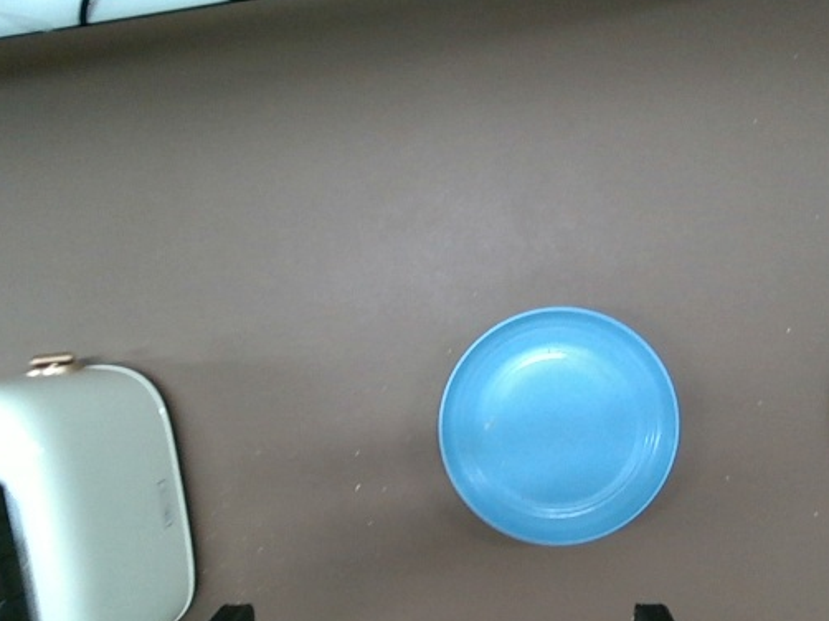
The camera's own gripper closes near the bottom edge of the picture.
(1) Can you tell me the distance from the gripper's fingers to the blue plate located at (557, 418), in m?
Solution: 0.387
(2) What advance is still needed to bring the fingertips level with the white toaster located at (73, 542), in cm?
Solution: 23.3
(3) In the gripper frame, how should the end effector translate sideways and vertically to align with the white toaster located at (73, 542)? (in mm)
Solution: left 253, down 65
